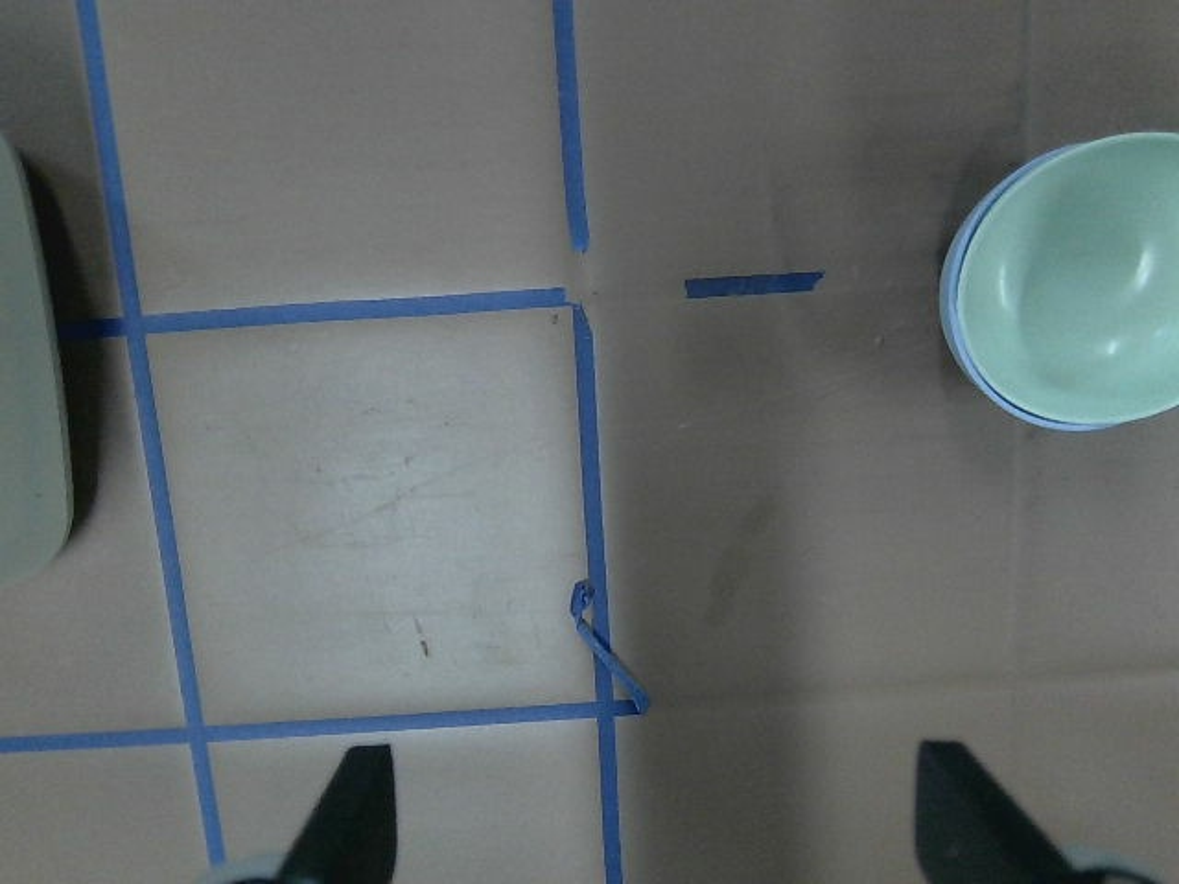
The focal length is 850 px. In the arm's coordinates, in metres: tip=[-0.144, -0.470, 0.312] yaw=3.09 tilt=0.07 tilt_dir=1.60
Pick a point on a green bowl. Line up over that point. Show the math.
Green bowl: at (1084, 297)
Going straight down, the gripper lands at: (613, 447)
Offset right in the image ≈ 0.245 m
Offset up in the image ≈ 0.080 m
Image right, in the arm's axes = (cos(yaw), sin(yaw)) = (cos(3.09), sin(3.09)) = (-0.999, 0.052)
Image up, in the arm's axes = (-sin(yaw), cos(yaw)) = (-0.052, -0.999)
Move = offset right × image right + offset up × image up = 0.245 × (-0.999, 0.052) + 0.080 × (-0.052, -0.999) = (-0.249, -0.067) m
Goal = tip + move = (-0.144, -0.470) + (-0.249, -0.067) = (-0.393, -0.537) m
Distance to move = √((-0.249)² + (-0.067)²) = 0.258 m
Already lined up (within 0.02 m)? 0.258 ≥ 0.02, so no
